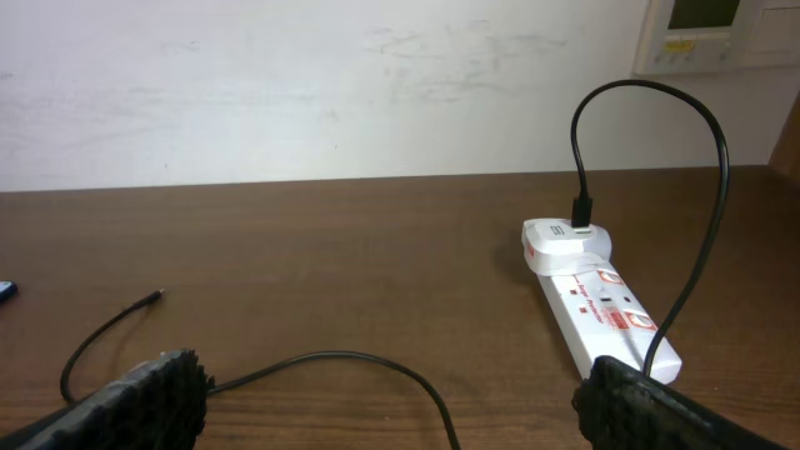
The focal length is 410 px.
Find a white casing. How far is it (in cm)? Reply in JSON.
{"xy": [606, 325], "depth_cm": 30.4}
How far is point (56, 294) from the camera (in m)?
0.404
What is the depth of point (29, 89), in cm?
56.7
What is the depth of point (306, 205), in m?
0.558
